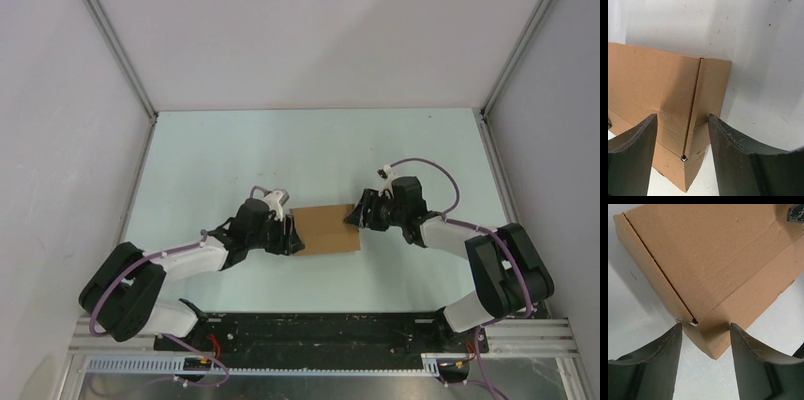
What forward distance along the tool axis separates the fingertips from the box near column 649, row 85? (in centimetres) 3.6 cm.
Is the box near column 649, row 85 within 5 cm of the gripper's line of approach? True or false? True.
